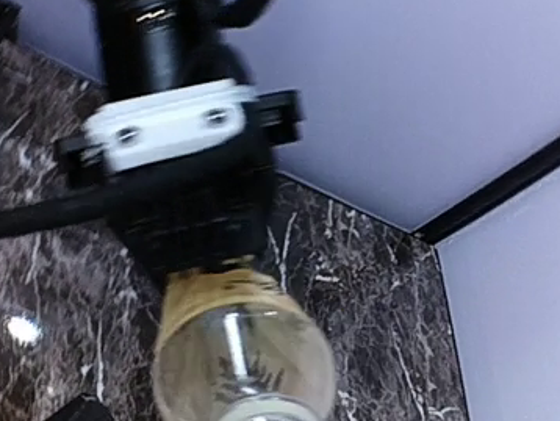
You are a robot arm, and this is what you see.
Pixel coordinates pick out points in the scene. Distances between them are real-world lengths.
the point at <172, 354> / the point at <466, 108> distance: 62.1 centimetres
closest to lens, the point at <512, 163> or the point at <376, 359>: the point at <376, 359>
the point at <491, 129> ↔ the point at <272, 362> distance: 65.7 centimetres
